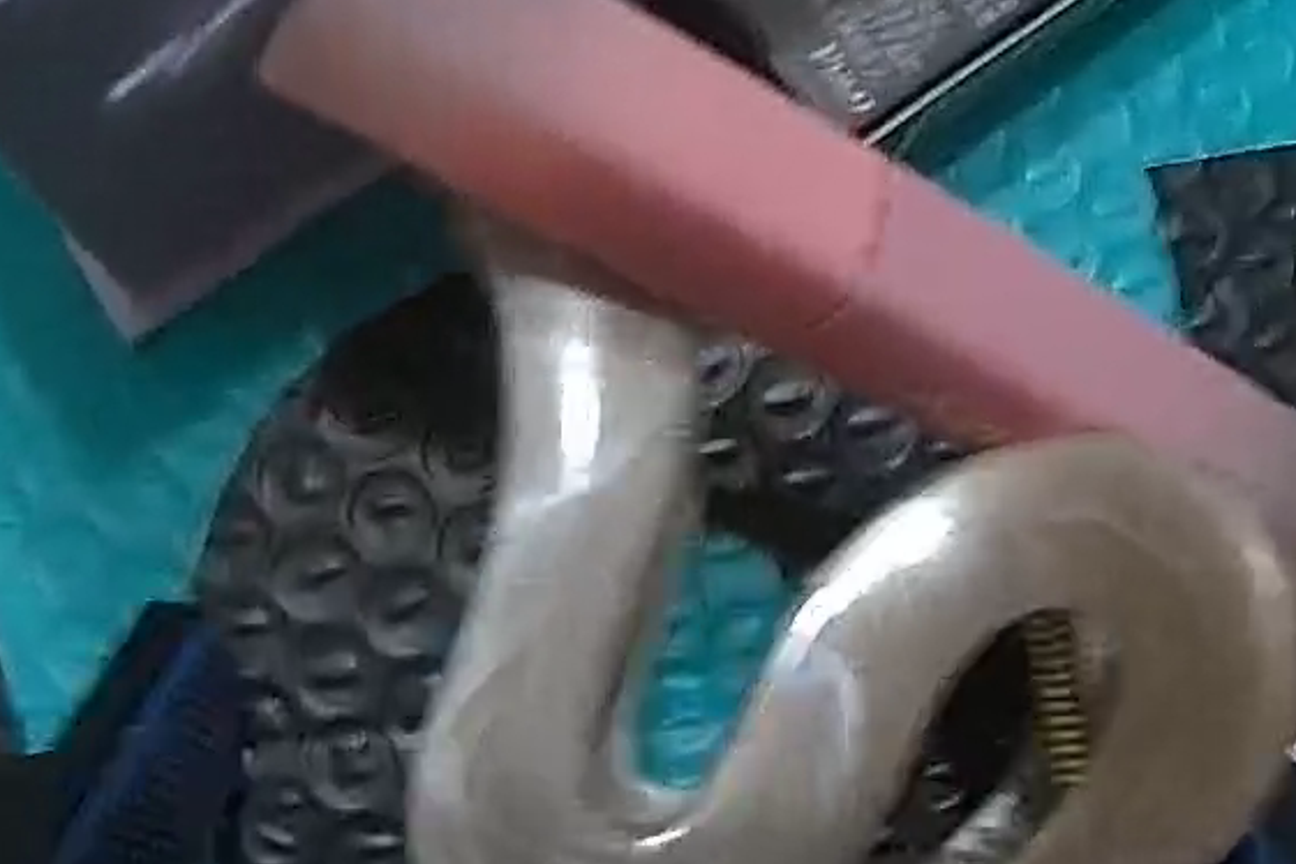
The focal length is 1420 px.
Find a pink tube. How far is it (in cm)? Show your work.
Location: (851, 257)
Endpoints: (877, 401), (981, 215)
Size in pixels = √((981 - 877)² + (401 - 215)²) = 213 px
Real size ≈ 1.5 cm
Depth = focal length · real size / size in pixels = 1420 · 1.5 / 213 = 10.0 cm
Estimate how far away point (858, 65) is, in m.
0.120
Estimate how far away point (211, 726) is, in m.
0.108
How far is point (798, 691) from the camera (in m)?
0.092
